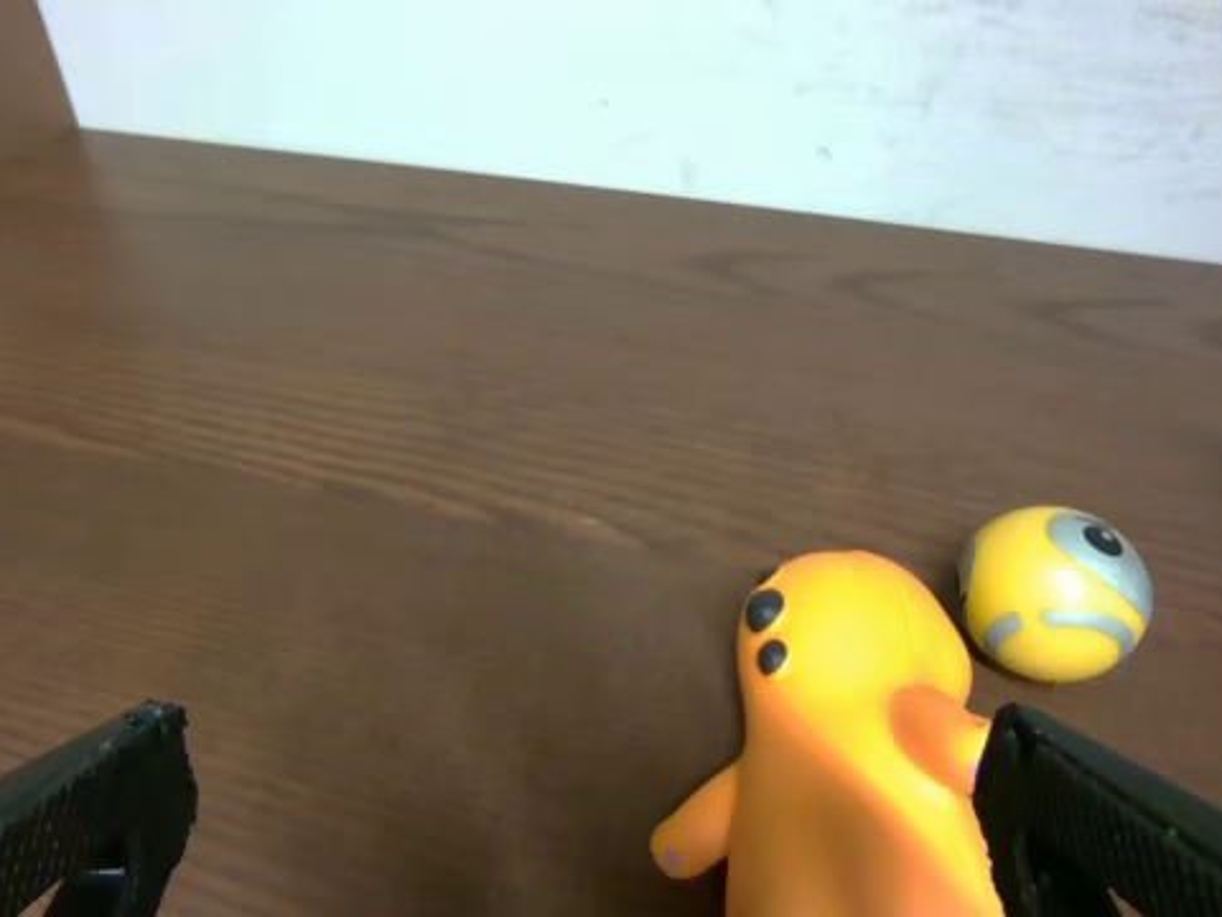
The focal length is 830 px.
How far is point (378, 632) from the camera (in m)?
0.292
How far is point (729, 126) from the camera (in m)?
0.559
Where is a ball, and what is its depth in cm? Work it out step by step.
Pixel: (1052, 592)
Edges: (1055, 505), (1055, 681)
Size in the image = 681 - 505 = 176 px
Actual size ~ 5.7 cm
Distance = focal length * actual size / size in the image = 830 * 5.7 / 176 = 26.9 cm
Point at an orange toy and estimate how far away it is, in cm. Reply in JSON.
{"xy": [849, 742], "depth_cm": 19.6}
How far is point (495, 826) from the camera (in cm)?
24.0
